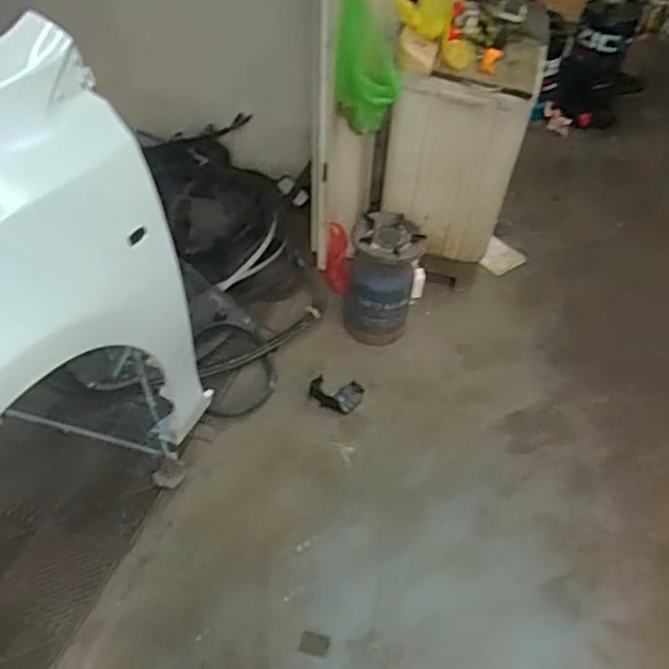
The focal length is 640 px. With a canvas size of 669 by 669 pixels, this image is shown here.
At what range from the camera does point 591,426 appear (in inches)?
71.37

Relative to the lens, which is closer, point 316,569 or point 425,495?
point 316,569

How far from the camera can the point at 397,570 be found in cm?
149.2

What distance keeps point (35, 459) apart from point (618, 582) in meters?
1.477

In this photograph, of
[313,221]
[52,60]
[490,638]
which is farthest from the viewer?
[313,221]

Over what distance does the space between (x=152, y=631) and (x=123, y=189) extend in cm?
95.6

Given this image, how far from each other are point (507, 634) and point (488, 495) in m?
0.352

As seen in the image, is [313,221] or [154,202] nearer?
[154,202]

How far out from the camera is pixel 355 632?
139.3 cm

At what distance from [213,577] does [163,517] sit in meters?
0.203

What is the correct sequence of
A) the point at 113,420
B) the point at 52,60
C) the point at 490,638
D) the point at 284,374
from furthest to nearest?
the point at 284,374 > the point at 113,420 > the point at 490,638 > the point at 52,60

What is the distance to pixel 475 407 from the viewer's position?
6.051 ft

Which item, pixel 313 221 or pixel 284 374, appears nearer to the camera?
pixel 284 374

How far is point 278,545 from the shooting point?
60.19 inches

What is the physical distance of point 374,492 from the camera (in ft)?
5.431

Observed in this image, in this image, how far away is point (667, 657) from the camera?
1.386 m

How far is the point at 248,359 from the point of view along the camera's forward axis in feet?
6.188

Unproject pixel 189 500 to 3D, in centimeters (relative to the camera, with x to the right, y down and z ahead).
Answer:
(-36.1, 41.4, 159.5)

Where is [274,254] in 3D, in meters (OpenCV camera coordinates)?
(-0.199, -0.268, 2.156)

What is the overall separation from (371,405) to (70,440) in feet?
2.632

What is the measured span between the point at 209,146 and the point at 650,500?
1863 millimetres

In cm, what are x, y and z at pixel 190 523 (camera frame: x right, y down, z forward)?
(-35.3, 46.5, 156.9)

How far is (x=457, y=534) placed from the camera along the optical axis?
1566mm
